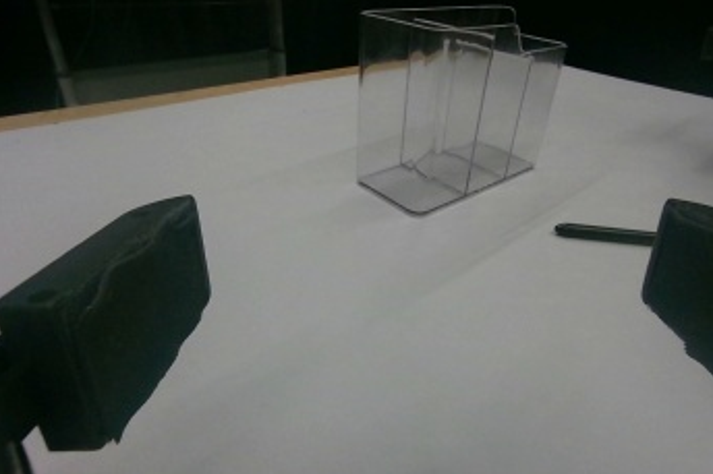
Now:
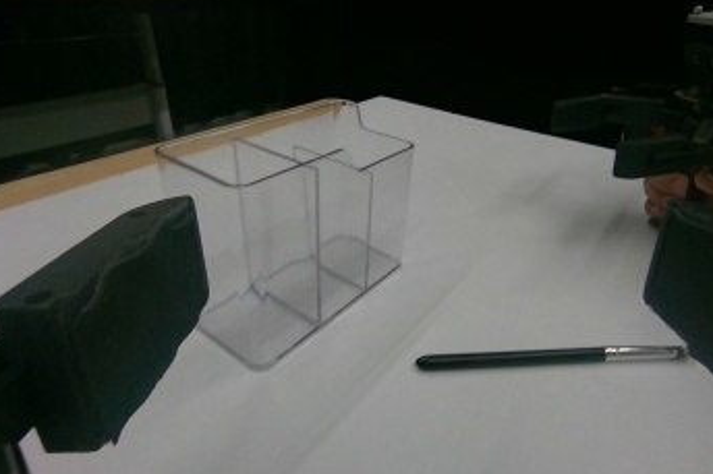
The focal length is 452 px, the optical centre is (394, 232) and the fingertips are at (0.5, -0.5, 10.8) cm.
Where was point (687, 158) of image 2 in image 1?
out of view
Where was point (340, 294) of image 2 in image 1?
[482, 179]
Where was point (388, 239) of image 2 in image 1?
[527, 147]
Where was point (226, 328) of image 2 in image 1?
[387, 187]
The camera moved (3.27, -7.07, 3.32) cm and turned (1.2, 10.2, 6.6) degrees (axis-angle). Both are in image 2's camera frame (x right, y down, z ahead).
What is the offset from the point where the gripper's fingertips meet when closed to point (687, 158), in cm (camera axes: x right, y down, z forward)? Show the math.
In image 1: out of view, so can't triangulate
Estimated depth ≈ 27.3 cm
Right of the camera ≈ 17.9 cm
Down from the camera ≈ -4.5 cm
Offset = (right, down, depth) - fingertips = (17.9, -4.5, 27.3) - (0.5, -0.5, 10.8) = (17.4, -4.0, 16.5) cm
Is that point where the fingertips would close? no
